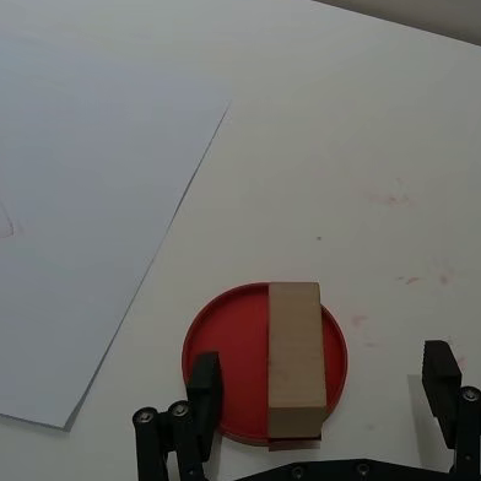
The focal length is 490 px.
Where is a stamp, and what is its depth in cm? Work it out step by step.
Location: (295, 358)
Endpoints: (297, 282), (297, 437)
Span in the image = 437 − 282 = 155 px
True span ≈ 5.6 cm
Depth = focal length × true span ÷ span in the image = 490 × 5.6 ÷ 155 = 17.7 cm
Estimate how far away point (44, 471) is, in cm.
16.1
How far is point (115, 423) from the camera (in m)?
0.173
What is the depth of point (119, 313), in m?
0.198
